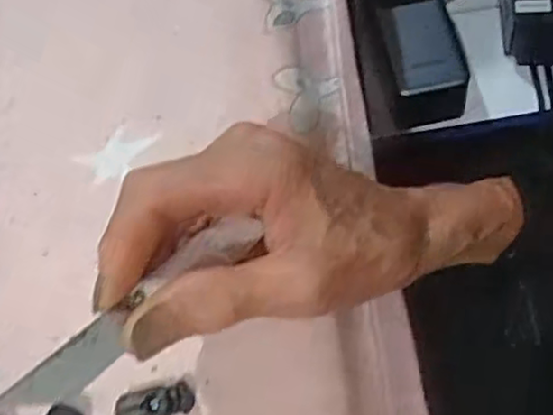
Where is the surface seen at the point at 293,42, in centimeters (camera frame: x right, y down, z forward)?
(0.9, -8.3, 35.0)

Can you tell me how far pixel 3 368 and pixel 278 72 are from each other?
0.571ft

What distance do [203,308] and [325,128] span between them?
0.453 ft

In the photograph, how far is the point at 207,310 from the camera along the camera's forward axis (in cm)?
23.9

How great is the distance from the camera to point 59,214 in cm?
33.5

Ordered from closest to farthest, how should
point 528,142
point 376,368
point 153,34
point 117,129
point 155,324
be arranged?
point 155,324 < point 376,368 < point 117,129 < point 153,34 < point 528,142

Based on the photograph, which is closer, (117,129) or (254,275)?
(254,275)

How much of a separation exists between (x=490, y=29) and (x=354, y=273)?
13.80 inches

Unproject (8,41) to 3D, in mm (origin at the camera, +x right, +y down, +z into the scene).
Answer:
(-137, -87, 388)

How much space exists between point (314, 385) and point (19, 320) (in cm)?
12.9

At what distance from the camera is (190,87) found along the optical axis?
35.5 centimetres

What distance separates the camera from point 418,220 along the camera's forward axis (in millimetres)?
270

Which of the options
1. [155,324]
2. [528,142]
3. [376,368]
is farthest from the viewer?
[528,142]

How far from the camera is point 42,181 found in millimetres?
344

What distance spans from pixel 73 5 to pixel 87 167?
110 millimetres

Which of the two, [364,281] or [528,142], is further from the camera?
[528,142]

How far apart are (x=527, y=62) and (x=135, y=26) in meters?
0.29

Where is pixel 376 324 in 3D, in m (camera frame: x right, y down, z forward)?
(0.045, 0.052, 0.309)

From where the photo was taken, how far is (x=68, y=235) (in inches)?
13.01

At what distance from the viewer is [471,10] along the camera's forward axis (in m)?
0.54

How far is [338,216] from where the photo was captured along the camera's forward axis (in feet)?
0.82

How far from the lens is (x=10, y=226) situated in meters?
0.34
